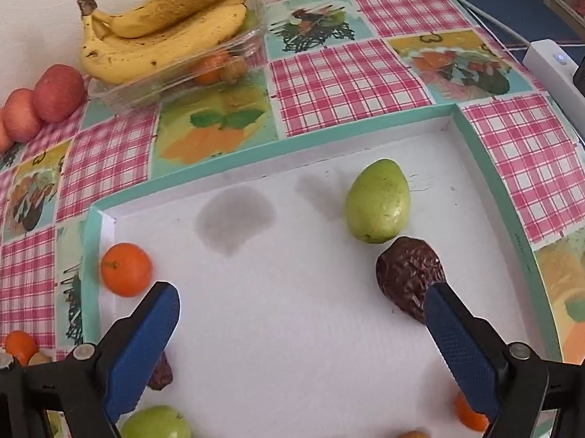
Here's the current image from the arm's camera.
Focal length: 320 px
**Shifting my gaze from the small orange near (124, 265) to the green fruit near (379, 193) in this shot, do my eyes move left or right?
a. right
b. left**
a

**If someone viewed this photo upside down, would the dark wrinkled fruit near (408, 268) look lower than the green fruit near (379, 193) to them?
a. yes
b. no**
b

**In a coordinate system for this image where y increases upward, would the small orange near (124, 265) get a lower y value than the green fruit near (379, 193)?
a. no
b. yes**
b

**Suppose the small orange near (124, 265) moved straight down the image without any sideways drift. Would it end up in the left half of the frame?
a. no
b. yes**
b

